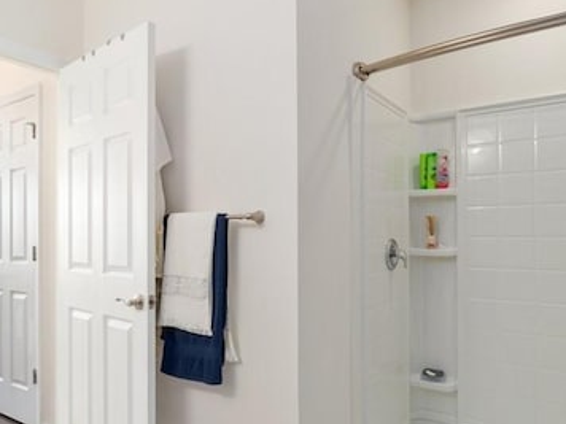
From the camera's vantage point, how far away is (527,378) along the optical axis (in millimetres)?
2187

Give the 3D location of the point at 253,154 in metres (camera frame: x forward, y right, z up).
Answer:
(1.71, -0.12, 0.22)

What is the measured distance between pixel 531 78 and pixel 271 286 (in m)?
1.80

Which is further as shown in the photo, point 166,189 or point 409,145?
point 409,145

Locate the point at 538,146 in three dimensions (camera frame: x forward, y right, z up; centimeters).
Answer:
(222, 133, 34)

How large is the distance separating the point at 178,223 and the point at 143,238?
0.16 metres

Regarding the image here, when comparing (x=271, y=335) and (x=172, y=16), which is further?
(x=172, y=16)

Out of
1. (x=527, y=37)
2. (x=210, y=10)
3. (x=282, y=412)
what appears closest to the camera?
(x=282, y=412)

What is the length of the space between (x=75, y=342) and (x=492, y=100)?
249cm

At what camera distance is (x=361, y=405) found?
1948mm

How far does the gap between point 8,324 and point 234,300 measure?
6.38 ft

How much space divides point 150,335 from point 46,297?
47.3 inches

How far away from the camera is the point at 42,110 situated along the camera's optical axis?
8.56 feet

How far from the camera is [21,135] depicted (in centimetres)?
276

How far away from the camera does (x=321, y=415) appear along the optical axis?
169 centimetres

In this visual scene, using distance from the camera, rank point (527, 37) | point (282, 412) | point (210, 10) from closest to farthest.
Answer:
point (282, 412) < point (210, 10) < point (527, 37)

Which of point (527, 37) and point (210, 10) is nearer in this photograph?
point (210, 10)

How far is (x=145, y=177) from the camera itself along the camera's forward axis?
172cm

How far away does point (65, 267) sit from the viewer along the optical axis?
6.96 ft

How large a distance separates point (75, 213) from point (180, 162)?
60 cm

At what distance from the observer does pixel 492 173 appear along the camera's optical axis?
2.35 m

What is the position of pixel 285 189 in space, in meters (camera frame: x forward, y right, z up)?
(1.62, 0.01, 0.08)

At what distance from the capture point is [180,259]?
1.80 meters
